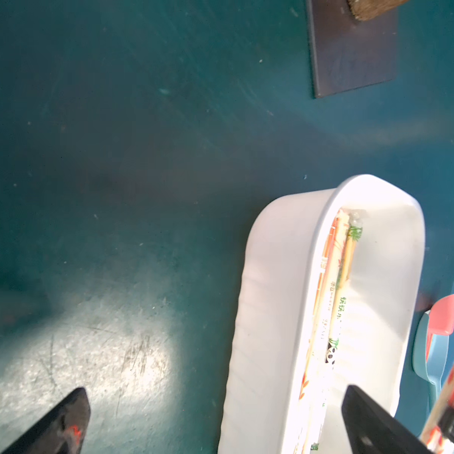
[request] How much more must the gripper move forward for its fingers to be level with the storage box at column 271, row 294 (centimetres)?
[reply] 5.5 centimetres
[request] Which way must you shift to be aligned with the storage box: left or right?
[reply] Right
